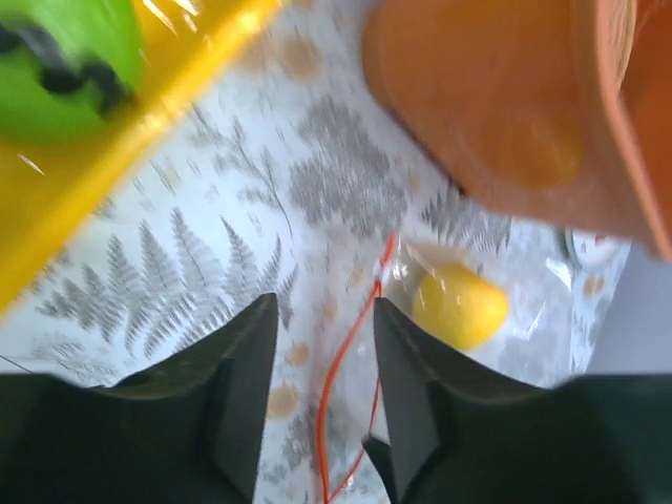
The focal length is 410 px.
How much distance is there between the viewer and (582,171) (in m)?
0.23

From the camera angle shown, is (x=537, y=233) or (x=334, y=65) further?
(x=537, y=233)

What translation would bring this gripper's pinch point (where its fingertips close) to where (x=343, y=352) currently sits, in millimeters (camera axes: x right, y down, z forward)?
(15, 62, 192)

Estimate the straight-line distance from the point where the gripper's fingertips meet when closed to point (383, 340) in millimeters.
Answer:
40

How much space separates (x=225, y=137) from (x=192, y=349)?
0.19m

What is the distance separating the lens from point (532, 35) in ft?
0.60

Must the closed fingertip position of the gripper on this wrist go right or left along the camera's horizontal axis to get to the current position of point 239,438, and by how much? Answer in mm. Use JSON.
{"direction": "left", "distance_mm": 17}

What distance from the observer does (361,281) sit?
34.2 centimetres

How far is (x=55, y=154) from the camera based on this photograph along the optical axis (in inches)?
7.17

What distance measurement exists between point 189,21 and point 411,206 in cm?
21.9

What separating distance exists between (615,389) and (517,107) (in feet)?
0.73

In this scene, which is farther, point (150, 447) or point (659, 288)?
point (659, 288)

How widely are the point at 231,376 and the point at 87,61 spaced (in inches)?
4.90

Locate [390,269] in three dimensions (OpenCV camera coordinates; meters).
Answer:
(0.054, 0.012, 0.357)

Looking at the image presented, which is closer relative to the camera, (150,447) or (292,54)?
(150,447)

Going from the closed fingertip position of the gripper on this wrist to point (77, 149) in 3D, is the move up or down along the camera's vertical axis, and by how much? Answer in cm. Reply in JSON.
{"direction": "up", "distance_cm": 6.1}

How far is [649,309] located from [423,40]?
0.69 meters

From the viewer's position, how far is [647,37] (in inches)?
15.14

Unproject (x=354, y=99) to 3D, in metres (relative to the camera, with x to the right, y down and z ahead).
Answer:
(0.019, -0.115, 0.301)

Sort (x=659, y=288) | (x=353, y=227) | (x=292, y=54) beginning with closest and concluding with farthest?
(x=292, y=54) < (x=353, y=227) < (x=659, y=288)

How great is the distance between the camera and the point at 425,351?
9.2cm

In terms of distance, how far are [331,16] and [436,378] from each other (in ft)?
0.89

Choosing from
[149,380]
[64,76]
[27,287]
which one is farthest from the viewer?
[27,287]

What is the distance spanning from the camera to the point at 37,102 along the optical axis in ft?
0.44

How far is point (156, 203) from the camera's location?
0.24 meters

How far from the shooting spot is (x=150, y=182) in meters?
0.23

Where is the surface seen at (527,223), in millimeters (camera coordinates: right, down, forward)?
(233, -38, 477)
